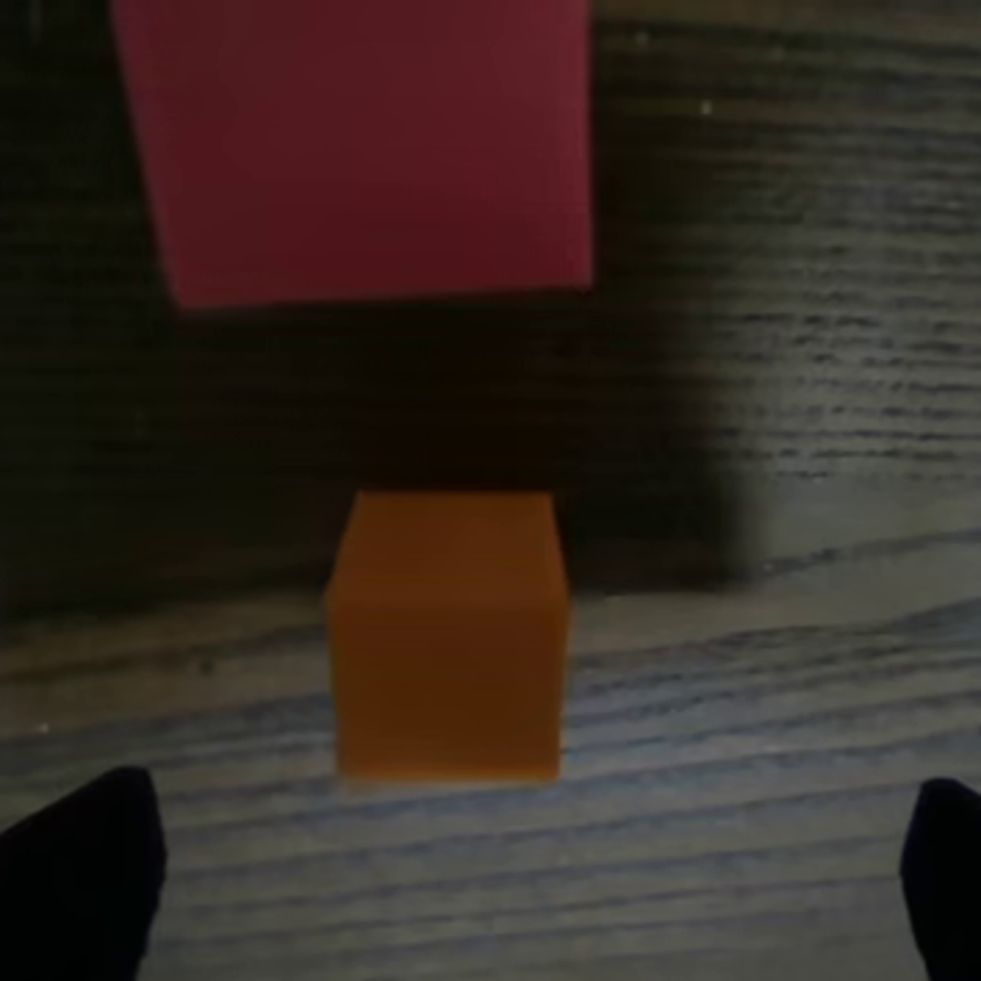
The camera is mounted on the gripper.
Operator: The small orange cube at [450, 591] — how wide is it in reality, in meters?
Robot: about 0.025 m
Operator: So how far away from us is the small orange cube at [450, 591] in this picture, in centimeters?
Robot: about 9.5 cm
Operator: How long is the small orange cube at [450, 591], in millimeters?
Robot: about 34 mm
